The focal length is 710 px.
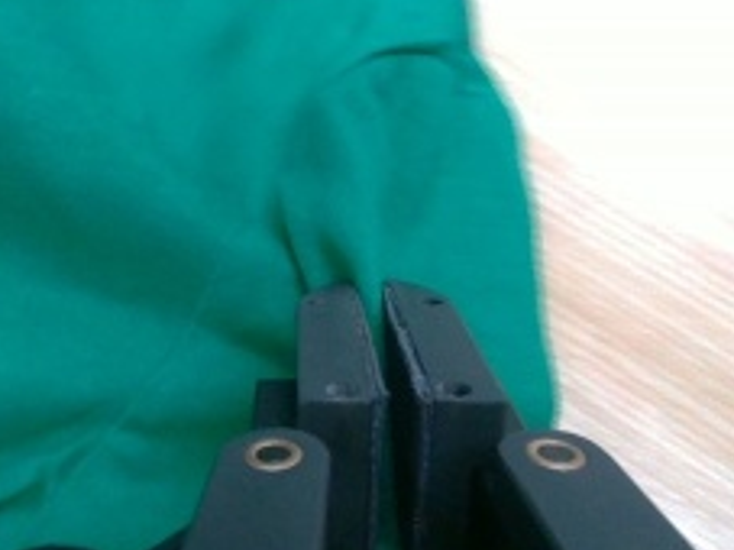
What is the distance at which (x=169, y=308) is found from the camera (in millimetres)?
136

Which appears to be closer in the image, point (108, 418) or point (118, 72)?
point (108, 418)

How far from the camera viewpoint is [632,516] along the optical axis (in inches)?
2.46

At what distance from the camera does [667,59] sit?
0.650ft

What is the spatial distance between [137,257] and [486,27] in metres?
0.115

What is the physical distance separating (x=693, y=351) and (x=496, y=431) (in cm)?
9.5

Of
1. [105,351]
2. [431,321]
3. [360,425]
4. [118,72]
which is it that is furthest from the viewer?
[118,72]

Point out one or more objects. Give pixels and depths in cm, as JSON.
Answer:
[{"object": "shirt", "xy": [24, 237], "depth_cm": 14.1}]

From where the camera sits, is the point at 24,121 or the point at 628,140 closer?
the point at 24,121

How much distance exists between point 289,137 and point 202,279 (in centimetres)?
4.2

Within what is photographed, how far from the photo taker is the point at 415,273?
0.146 m

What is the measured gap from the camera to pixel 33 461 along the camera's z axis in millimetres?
114

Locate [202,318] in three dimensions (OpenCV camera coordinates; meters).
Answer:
(-0.032, 0.009, 0.135)

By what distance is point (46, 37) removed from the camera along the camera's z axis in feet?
0.537

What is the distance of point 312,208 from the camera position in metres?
0.149

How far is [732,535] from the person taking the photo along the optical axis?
13.8cm

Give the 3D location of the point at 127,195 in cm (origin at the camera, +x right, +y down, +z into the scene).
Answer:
(-5.0, -1.6, 14.3)

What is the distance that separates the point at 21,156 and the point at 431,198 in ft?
0.293
